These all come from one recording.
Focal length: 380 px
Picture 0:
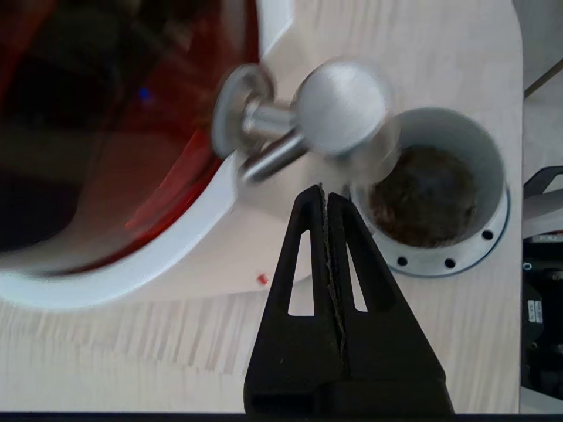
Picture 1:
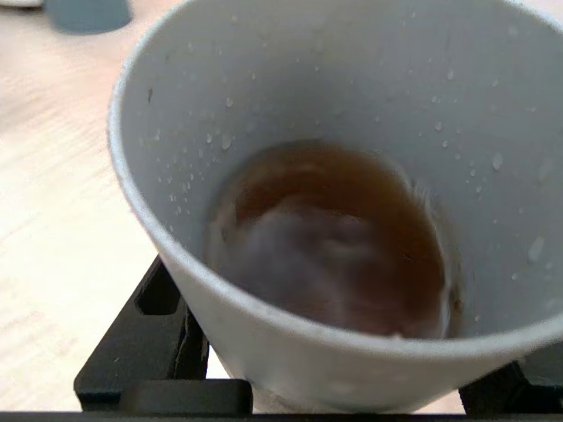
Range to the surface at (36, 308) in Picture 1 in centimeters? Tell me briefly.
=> 25.2 cm or so.
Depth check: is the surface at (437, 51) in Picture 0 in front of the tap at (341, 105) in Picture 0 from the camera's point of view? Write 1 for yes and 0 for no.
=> 0
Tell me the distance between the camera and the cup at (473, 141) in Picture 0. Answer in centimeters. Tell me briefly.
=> About 20.6 cm.
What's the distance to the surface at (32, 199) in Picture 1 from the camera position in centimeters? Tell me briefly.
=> Close to 32.5 cm.
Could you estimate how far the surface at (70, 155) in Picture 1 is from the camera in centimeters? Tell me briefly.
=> Looks like 36.9 cm.
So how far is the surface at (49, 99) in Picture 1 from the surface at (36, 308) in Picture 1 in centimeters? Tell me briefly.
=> roughly 28.8 cm
